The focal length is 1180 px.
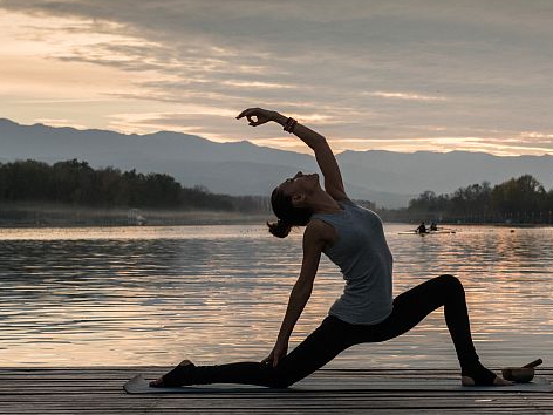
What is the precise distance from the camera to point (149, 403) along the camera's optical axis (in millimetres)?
9298

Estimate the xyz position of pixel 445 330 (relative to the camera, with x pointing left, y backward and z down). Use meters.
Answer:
(-3.41, -23.65, 2.47)

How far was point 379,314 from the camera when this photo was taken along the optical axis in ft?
30.8

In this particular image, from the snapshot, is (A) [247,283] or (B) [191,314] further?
(A) [247,283]

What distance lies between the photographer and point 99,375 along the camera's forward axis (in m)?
10.9

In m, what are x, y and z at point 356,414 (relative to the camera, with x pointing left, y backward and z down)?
(-0.59, -8.74, 1.53)

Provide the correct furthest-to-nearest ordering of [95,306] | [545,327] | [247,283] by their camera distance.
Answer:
[247,283] → [95,306] → [545,327]

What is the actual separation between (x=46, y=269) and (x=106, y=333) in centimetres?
2856

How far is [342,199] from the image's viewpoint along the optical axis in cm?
930

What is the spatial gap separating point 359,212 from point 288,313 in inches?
37.0

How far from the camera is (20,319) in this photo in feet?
86.7

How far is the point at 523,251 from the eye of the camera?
253 feet

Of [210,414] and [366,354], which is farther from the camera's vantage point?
[366,354]

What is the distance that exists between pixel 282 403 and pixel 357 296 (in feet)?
3.35

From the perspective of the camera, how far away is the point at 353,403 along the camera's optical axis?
923 centimetres

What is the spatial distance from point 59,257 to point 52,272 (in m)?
18.3

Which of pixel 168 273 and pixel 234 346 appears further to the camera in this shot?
pixel 168 273

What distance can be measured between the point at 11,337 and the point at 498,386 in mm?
14728

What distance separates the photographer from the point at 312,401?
935cm

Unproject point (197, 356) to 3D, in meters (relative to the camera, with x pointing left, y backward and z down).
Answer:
(1.31, -19.87, 2.48)

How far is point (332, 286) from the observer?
4018 cm

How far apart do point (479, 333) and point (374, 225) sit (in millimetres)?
14734

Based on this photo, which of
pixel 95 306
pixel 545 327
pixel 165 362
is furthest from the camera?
pixel 95 306
